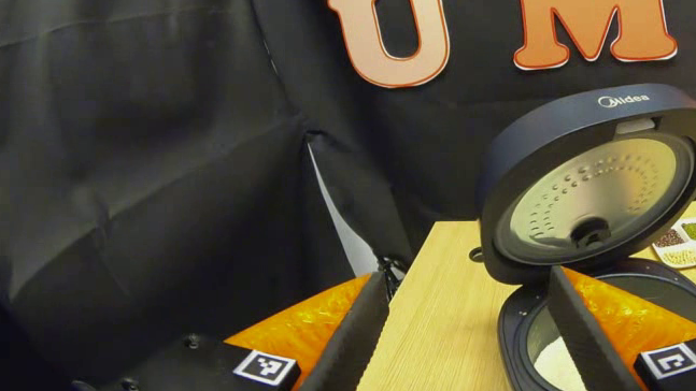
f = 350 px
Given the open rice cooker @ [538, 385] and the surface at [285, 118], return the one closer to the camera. open rice cooker @ [538, 385]
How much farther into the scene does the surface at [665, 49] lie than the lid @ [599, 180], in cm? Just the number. 18.0
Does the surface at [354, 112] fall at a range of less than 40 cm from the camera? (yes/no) No
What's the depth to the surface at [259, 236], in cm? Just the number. 85.5
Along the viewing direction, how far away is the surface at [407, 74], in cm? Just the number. 78.5
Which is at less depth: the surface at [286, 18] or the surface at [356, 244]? surface at [286, 18]
